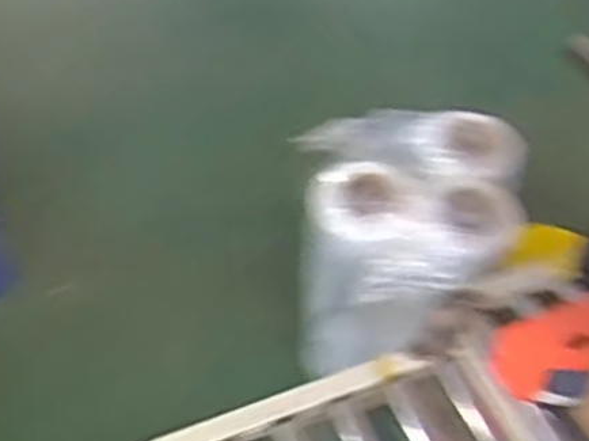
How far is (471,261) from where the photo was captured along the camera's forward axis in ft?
3.768

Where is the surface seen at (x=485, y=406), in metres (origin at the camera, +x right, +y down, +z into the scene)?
(0.232, 0.226, 1.010)

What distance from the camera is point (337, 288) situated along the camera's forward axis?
1252 millimetres

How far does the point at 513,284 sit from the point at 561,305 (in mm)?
71

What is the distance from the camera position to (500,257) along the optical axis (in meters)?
1.140

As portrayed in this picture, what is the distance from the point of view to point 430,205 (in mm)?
1177

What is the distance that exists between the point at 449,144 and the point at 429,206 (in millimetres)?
151

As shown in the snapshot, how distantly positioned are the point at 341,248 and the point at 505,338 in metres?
0.280

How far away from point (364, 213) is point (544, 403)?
364 mm

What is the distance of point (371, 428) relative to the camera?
1.018m

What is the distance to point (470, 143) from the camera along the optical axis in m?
1.280

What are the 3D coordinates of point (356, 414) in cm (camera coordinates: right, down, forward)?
(7.4, 23.3, 100.4)

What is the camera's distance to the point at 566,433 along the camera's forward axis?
0.973 m

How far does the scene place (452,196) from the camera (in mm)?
1200

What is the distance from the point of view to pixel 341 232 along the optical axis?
1186mm

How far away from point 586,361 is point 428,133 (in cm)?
46.7

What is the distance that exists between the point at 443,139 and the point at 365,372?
44.0 centimetres

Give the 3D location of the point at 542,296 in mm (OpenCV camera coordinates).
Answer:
(328, 100, 1107)
